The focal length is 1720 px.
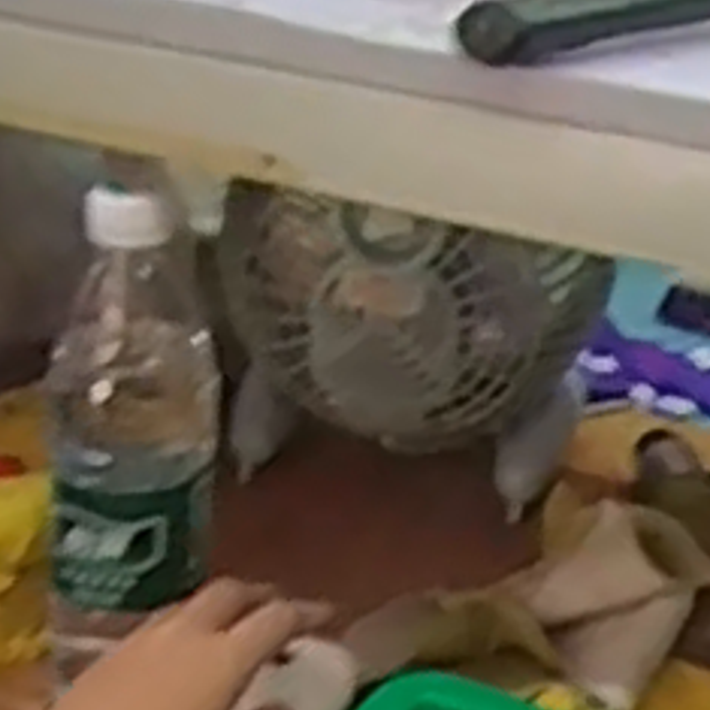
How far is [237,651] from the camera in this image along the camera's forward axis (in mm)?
624

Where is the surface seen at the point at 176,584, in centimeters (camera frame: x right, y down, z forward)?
(-7.1, 9.1, 69.5)

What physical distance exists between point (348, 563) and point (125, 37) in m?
0.326

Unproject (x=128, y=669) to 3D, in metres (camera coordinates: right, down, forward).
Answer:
(-0.079, 0.110, 0.614)

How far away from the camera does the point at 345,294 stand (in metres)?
0.866

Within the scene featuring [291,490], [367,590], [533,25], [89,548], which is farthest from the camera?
[291,490]

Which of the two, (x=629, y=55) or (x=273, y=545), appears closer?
(x=629, y=55)

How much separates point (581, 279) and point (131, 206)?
12.17 inches

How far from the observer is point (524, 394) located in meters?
0.921

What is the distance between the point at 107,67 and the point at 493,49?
0.169m

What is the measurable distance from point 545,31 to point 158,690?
10.21 inches

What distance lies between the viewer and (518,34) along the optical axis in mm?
546

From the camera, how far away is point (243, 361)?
39.54 inches

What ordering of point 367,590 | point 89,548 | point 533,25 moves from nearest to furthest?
point 533,25 → point 89,548 → point 367,590

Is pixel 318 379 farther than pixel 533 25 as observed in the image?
Yes

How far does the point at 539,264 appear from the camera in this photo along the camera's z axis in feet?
2.847

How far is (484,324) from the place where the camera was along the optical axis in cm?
87.0

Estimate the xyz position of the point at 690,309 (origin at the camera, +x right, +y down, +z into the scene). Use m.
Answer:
(0.261, -0.035, 1.330)

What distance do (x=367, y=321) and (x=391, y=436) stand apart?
7.8cm

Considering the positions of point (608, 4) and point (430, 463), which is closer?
point (608, 4)

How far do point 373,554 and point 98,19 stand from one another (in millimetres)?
348

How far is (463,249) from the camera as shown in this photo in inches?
33.40

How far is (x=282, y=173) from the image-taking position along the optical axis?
627mm
